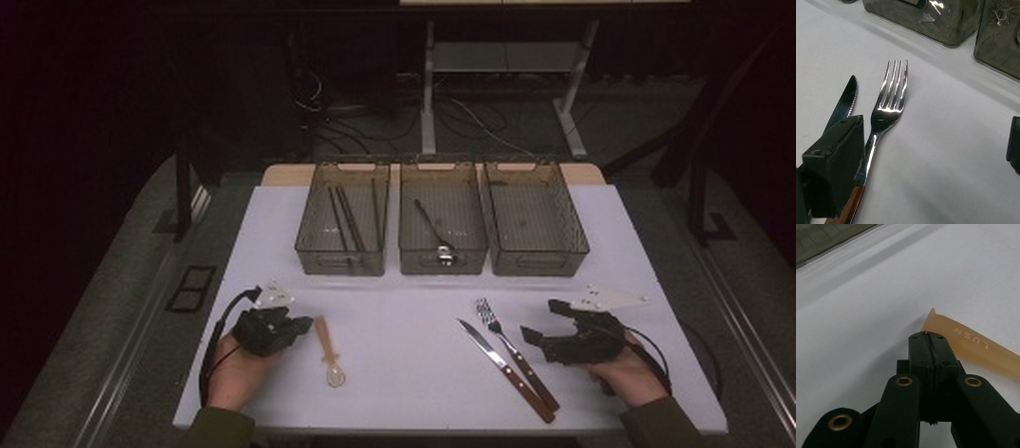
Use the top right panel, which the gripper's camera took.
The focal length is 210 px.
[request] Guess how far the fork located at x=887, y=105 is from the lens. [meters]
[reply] The distance from the camera to the fork located at x=887, y=105 is 0.172 m.
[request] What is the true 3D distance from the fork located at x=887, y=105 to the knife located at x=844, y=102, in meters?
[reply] The knife located at x=844, y=102 lies at a distance from the fork located at x=887, y=105 of about 0.038 m.
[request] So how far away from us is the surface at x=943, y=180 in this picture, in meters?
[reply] Judging by eye, the surface at x=943, y=180 is 0.131 m from the camera.
